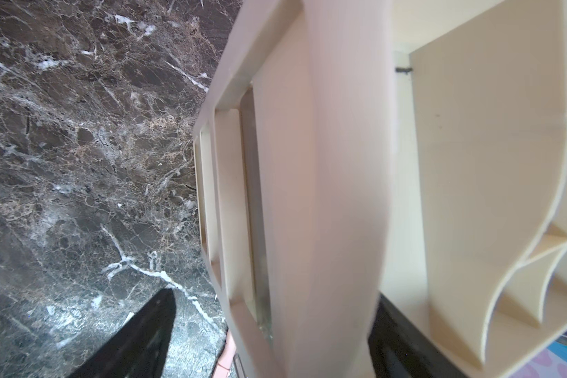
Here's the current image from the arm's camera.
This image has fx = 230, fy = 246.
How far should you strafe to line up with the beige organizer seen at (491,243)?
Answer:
right: 9.0 cm
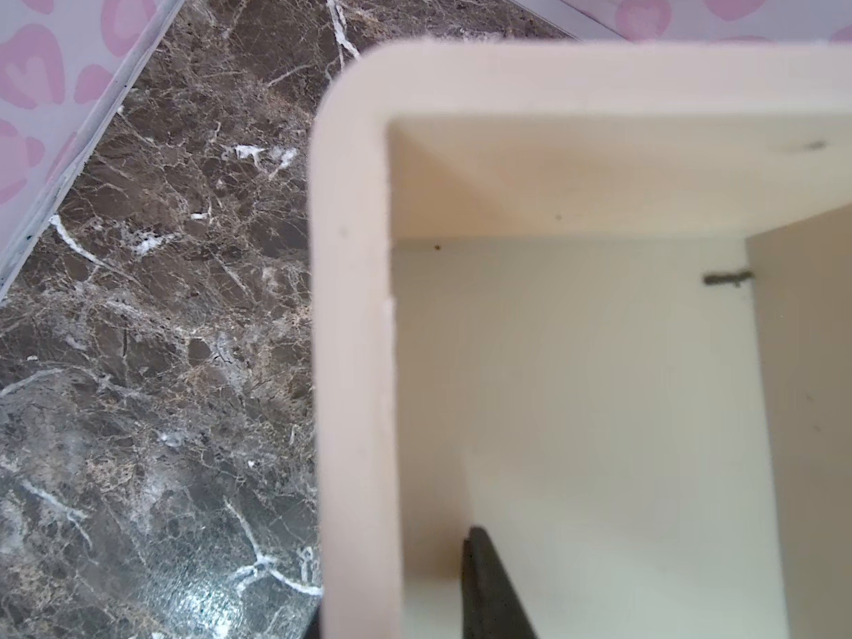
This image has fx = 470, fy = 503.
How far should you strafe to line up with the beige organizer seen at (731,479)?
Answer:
right: 8.6 cm
